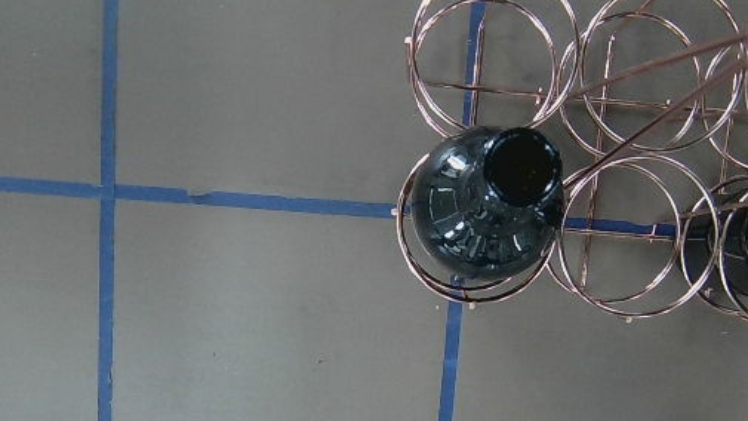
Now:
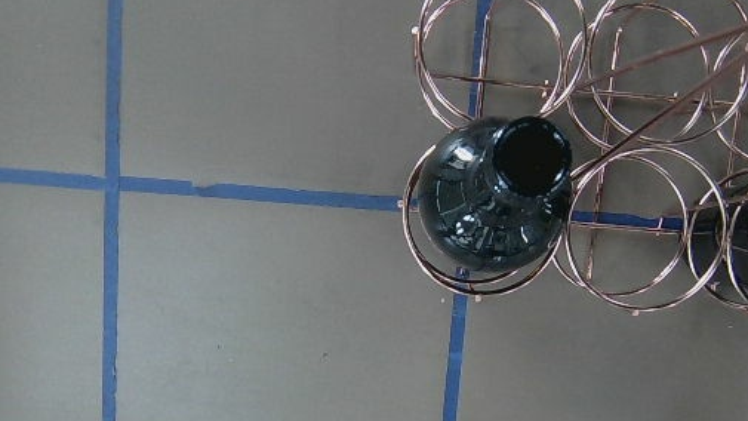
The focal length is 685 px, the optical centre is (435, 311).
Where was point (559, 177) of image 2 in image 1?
[549, 187]
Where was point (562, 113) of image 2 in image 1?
[554, 121]
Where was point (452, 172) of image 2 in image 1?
[445, 181]
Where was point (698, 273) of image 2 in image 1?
[691, 279]
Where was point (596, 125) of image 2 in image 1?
[589, 133]
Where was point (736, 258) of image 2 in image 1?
[729, 265]
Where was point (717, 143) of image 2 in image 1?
[709, 150]
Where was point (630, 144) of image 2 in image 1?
[622, 152]
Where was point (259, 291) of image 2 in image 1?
[255, 298]
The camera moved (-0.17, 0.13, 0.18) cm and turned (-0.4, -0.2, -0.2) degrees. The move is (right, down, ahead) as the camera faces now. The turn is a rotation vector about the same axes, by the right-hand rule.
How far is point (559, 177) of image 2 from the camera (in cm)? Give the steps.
Match in image 1: (549, 187)
Lens distortion: small
With the camera's turn undone = (549, 187) rotated by (0.4, 0.2, 0.2) degrees = (552, 182)
Disparity in x = 552 - 559 = -7 px, too small to triangulate
Depth by eye ~ 22.0 cm
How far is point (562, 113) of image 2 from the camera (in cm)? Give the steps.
Match in image 1: (554, 121)
Lens distortion: small
With the camera's turn undone = (554, 121) rotated by (0.4, 0.2, 0.2) degrees = (557, 116)
Disparity in x = 557 - 562 = -5 px, too small to triangulate
Depth by eye ~ 46.1 cm
